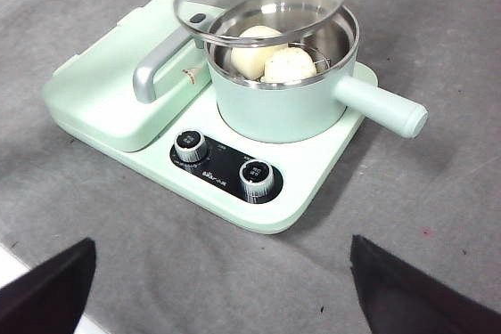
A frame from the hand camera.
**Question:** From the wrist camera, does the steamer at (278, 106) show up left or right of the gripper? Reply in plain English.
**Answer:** From the hand's current position, the steamer at (278, 106) is to the right.

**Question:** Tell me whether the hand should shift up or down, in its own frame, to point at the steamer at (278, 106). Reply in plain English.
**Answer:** In the gripper frame, the vertical direction toward the steamer at (278, 106) is down.

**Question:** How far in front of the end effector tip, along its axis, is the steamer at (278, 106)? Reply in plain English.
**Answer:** In the gripper's forward direction, the gap from the tips to the steamer at (278, 106) measures 272 millimeters.

